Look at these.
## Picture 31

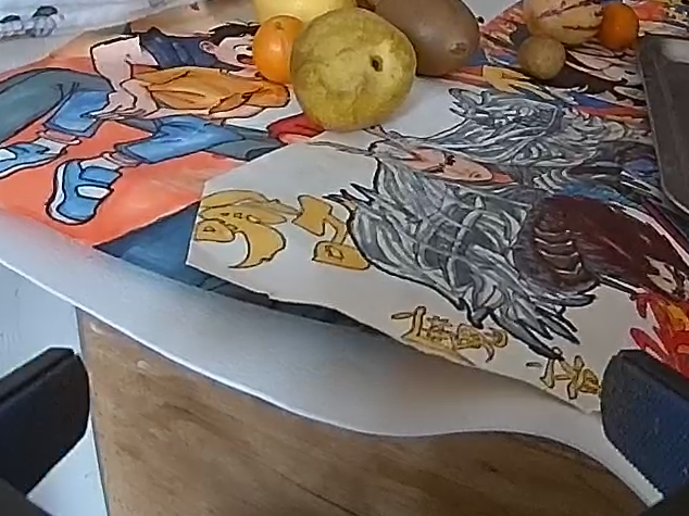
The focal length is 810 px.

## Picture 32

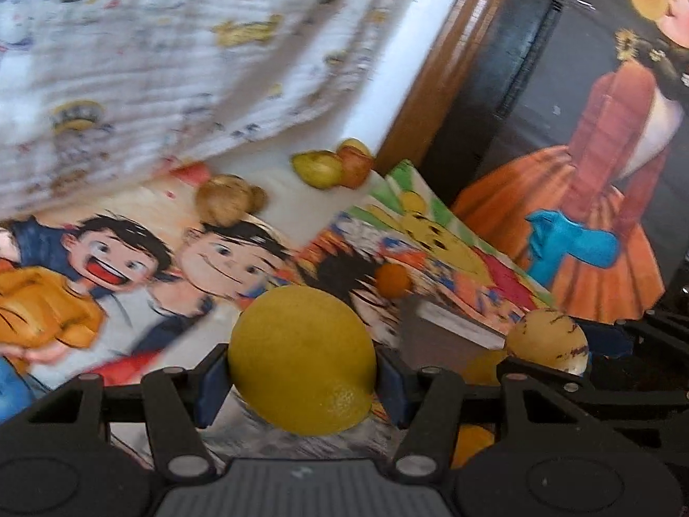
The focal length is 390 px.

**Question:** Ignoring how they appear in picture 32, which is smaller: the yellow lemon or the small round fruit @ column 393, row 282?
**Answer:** the small round fruit

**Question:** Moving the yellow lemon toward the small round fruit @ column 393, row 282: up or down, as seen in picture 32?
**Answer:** up

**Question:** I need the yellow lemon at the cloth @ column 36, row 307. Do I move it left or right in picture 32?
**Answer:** left

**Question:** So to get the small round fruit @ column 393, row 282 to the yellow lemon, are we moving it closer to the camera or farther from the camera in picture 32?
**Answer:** closer

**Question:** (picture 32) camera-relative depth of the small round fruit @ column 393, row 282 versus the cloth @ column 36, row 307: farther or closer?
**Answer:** farther

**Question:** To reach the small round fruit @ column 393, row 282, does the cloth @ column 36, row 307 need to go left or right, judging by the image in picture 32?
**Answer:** right

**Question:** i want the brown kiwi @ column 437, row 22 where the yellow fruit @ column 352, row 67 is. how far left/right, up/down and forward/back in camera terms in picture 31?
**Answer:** left 1.8 inches / down 1.3 inches / back 3.4 inches

